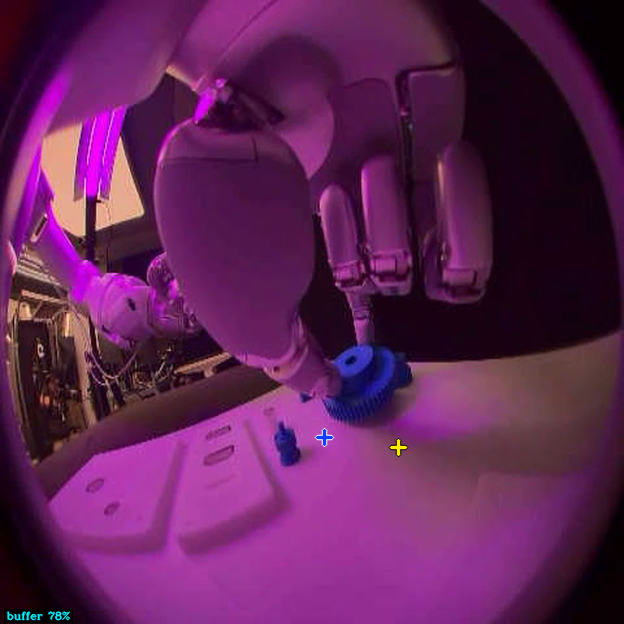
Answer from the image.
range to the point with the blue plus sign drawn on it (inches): 4
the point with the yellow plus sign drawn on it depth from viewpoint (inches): 3
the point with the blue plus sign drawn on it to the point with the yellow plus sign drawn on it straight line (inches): 2
